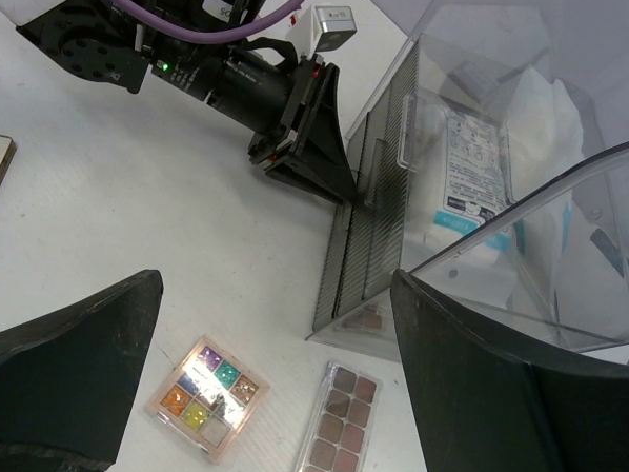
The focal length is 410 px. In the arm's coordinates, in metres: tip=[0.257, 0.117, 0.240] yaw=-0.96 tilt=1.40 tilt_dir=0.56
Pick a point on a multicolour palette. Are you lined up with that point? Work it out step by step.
Multicolour palette: at (209, 397)
Spot straight below the gripper: (204, 380)
Error right in the image ≈ 0.006 m
Error up in the image ≈ -0.013 m
Image right, in the arm's axes = (cos(yaw), sin(yaw)) = (cos(-0.96), sin(-0.96)) = (0.574, -0.819)
Image up, in the arm's axes = (-sin(yaw), cos(yaw)) = (0.819, 0.574)
Move = error right * image right + error up * image up = 0.006 * (0.574, -0.819) + (-0.013) * (0.819, 0.574) = (-0.007, -0.012) m
New position = tip + move = (0.257, 0.117) + (-0.007, -0.012) = (0.250, 0.105) m
Length of the move = sqrt((-0.007)^2 + (-0.012)^2) = 0.014 m
Lined up (within 0.02 m)? 0.014 < 0.02, so yes
